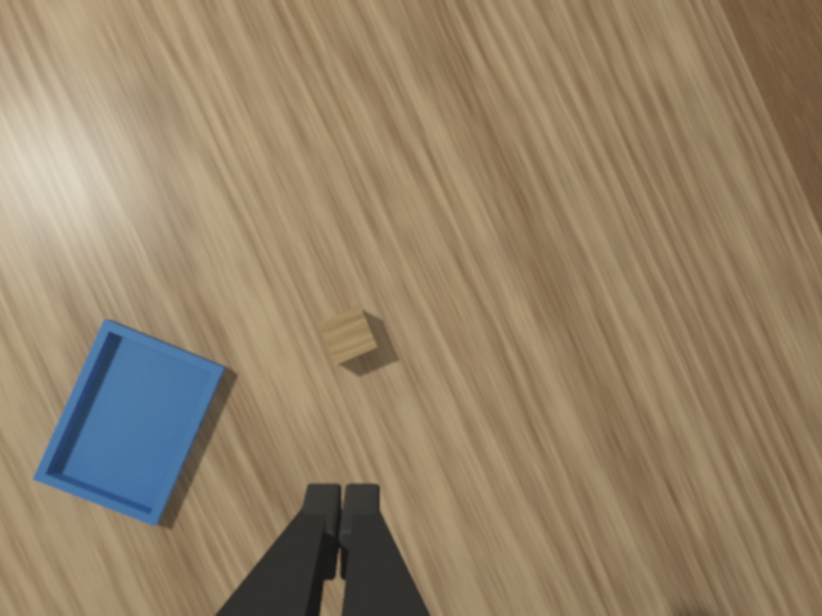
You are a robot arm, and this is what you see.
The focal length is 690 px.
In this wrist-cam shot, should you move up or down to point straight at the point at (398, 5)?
Up.
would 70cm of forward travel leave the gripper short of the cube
No.
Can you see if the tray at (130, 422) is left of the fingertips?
Yes.
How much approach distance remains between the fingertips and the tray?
Around 27.8cm.
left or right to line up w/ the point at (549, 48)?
Right.
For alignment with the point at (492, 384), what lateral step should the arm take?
Right by 8.2cm.
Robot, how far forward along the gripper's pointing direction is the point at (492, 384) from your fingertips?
Around 30.9cm.
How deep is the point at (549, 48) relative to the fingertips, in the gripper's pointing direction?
Around 38.0cm.
